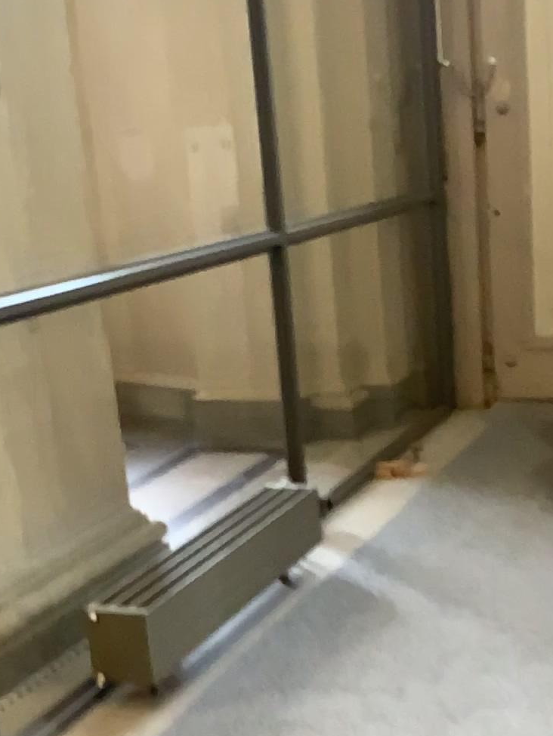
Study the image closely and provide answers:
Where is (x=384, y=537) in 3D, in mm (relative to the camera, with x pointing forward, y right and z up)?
(4482, 407, -639)

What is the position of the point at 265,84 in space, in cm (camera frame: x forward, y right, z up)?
(438, -4, 101)

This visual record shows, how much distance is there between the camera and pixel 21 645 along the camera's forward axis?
3.52m

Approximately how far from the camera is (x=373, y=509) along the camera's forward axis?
15.9 feet

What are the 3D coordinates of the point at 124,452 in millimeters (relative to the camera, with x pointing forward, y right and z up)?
(4785, -615, -341)

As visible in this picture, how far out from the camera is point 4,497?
3.57 meters

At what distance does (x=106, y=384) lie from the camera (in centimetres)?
417

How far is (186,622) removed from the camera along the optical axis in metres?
3.32

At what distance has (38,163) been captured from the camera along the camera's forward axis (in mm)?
3788

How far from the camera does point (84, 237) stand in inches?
158

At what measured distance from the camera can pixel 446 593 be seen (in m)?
3.87

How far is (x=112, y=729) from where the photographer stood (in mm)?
3080
